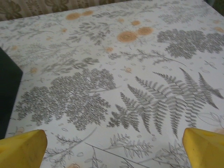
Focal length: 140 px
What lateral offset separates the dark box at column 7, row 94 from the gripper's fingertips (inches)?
left by 6.0 in
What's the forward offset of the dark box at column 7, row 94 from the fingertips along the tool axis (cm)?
10.1 cm
